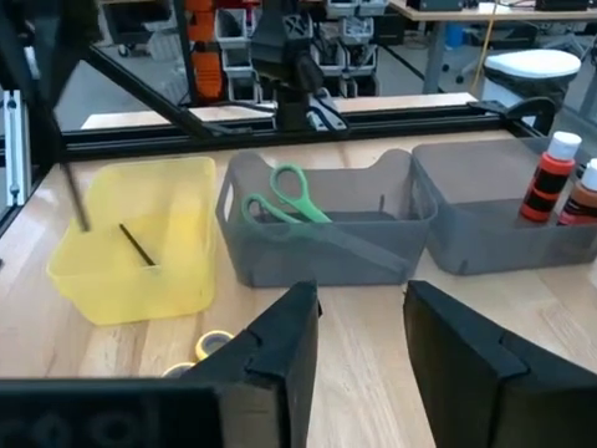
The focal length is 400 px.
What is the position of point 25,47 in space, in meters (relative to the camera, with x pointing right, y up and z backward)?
(-0.187, 0.121, -0.287)

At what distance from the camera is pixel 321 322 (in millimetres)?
354

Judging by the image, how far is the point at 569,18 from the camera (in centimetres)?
198.0

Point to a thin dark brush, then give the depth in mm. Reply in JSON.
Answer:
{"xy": [143, 253], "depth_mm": 434}

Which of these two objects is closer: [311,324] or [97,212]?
[311,324]

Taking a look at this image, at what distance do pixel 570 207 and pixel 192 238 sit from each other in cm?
39.4

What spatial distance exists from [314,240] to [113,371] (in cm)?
18.9

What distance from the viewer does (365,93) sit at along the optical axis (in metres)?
2.25

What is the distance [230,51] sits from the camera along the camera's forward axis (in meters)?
2.10

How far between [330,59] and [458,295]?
2.01 meters

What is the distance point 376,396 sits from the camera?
0.971ft

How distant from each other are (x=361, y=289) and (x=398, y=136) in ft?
1.14

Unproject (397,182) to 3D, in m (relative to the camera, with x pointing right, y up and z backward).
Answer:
(0.111, 0.046, -0.447)

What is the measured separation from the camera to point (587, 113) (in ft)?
8.44

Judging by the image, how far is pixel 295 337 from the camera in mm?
72

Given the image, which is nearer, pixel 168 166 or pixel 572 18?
pixel 168 166

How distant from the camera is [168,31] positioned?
243.7 cm

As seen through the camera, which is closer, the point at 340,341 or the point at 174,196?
the point at 340,341
